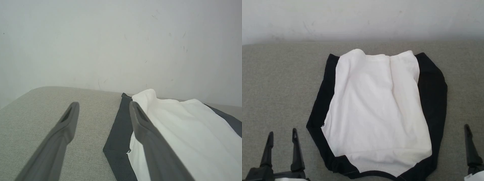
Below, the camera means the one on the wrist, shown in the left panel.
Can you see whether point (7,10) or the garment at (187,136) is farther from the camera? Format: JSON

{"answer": "point (7,10)"}

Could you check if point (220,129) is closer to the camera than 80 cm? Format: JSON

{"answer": true}

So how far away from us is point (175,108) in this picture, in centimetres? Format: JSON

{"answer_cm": 44.7}

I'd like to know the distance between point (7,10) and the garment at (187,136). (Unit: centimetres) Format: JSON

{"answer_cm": 89.8}

